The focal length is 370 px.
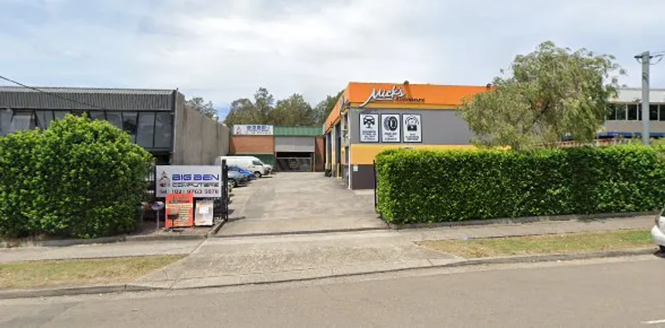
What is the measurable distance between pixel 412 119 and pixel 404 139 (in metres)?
1.28

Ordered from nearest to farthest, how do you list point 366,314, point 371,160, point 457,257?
1. point 366,314
2. point 457,257
3. point 371,160

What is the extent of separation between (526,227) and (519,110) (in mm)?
4603

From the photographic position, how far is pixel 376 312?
4887 millimetres

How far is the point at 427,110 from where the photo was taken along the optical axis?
69.9ft

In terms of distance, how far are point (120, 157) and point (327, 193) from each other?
1136 cm

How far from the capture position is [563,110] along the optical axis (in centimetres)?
1235

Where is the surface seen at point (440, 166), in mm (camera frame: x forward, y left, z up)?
(10992, -3202, -74)

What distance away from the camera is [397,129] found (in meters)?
21.0

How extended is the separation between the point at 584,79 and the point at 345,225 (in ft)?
30.2

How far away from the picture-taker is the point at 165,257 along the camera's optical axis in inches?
324

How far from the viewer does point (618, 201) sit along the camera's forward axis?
463 inches

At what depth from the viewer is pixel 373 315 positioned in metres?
4.77

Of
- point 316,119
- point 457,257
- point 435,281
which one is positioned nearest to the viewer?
point 435,281

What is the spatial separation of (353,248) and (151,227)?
640 centimetres

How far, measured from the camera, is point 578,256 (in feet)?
25.2

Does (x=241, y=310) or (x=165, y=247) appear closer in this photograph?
(x=241, y=310)

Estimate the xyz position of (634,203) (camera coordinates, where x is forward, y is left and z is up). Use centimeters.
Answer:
(1188, -971, -128)

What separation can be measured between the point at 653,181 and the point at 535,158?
4260 mm

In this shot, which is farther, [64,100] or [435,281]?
[64,100]

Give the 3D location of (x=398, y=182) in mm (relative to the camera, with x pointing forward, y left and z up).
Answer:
(10820, -1935, -536)

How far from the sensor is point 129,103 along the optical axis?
71.6ft

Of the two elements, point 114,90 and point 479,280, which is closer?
point 479,280
